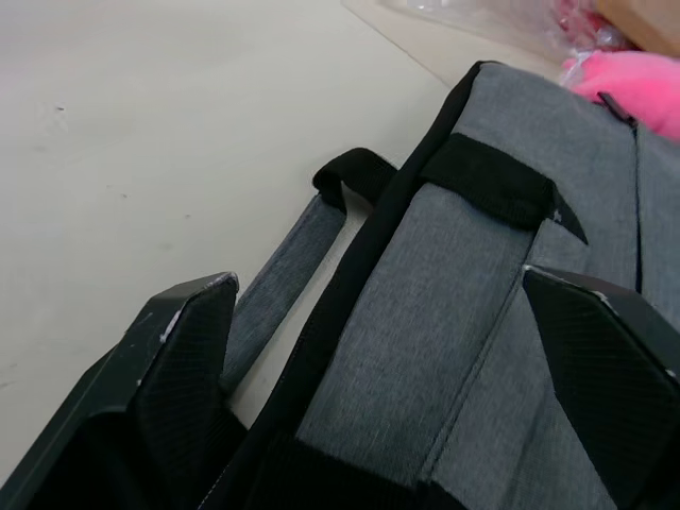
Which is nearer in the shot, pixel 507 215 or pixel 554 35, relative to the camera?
pixel 507 215

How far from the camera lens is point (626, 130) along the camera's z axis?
0.203 meters

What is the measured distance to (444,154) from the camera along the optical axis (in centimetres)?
16.4

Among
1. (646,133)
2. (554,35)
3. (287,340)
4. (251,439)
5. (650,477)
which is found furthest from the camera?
(554,35)

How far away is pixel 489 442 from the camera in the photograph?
10.5 cm

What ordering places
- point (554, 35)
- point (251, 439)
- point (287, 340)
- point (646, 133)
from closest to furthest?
point (251, 439), point (287, 340), point (646, 133), point (554, 35)

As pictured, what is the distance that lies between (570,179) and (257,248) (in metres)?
0.132

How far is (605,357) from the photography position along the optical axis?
7.1 cm

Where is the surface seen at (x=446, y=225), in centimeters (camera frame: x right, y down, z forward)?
(3.7, -0.9, 14.4)

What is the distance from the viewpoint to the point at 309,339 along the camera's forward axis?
0.116 m

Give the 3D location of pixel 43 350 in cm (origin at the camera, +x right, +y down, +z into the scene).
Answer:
(-9.2, 3.0, 12.7)

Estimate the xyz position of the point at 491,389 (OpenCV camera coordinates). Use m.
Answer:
(0.041, 0.037, 0.113)

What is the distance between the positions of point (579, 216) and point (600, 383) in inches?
4.22

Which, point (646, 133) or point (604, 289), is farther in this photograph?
point (646, 133)

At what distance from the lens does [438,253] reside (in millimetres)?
136

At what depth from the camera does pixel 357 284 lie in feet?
0.412

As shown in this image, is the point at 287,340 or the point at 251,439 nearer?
the point at 251,439

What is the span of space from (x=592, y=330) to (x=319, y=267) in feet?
0.348

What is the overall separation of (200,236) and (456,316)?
10.0 centimetres

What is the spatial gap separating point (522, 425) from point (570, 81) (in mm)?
247

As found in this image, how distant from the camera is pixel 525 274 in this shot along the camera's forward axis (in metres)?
0.099

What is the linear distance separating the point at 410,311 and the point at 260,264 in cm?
6.5

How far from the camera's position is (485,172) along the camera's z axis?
6.33 inches
